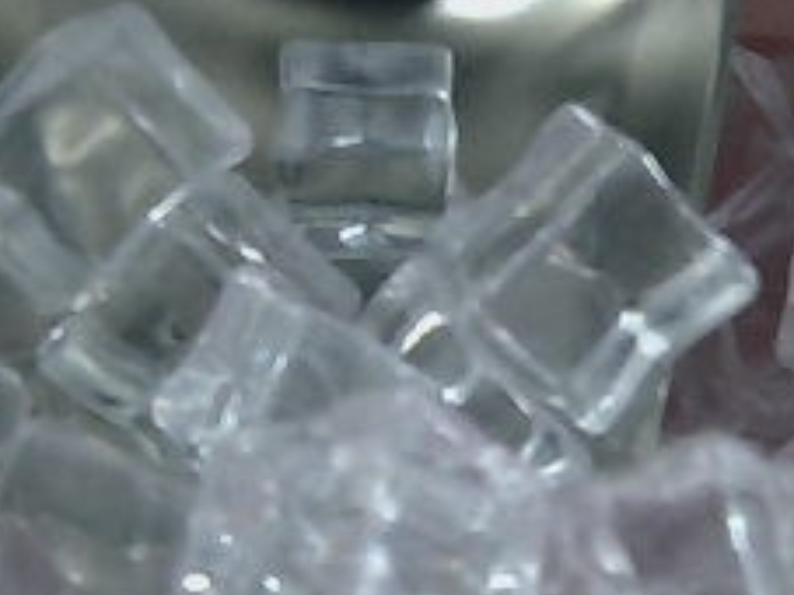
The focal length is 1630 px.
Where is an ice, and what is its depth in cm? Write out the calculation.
Position in the image: (103, 120)
Edge pixels: (7, 82), (135, 226)
Size in pixels = √((135 − 7)² + (226 − 82)²) = 193 px
Actual size ≈ 2.2 cm
Depth = focal length × actual size ÷ size in pixels = 1630 × 2.2 ÷ 193 = 18.6 cm
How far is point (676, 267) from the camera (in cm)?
18.8
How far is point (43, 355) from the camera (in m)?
0.17
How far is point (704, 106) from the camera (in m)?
0.21
